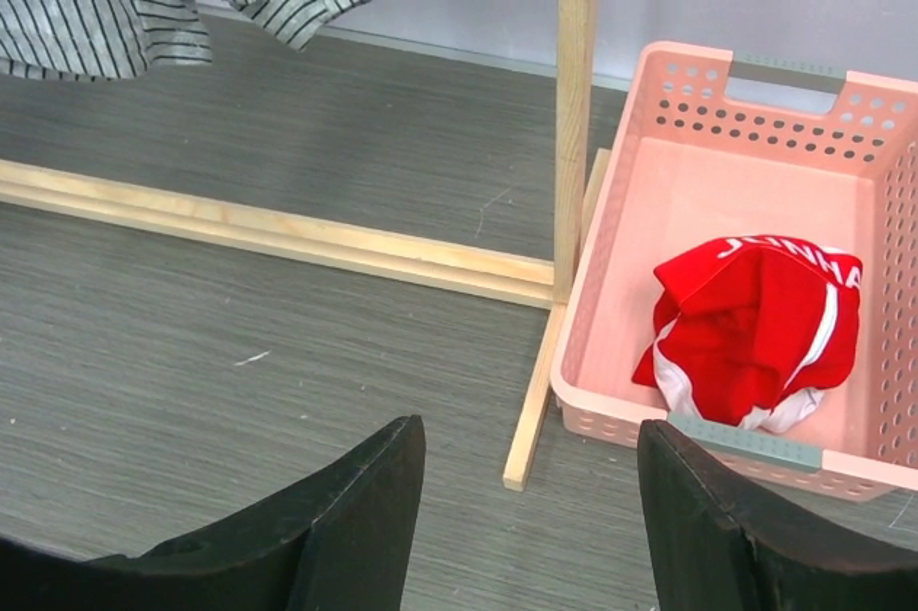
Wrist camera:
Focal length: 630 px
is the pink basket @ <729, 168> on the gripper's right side Yes
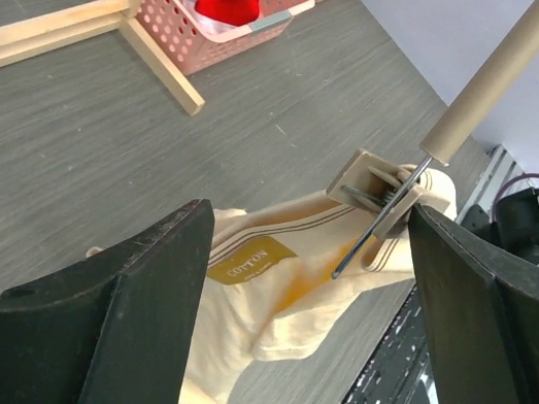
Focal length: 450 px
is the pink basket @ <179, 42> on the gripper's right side No
